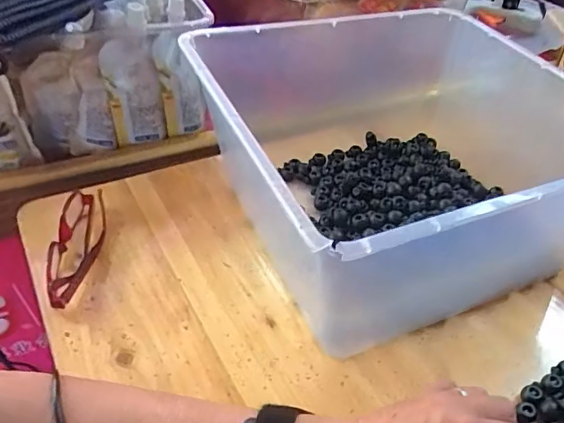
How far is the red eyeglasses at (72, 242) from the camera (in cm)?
41.0
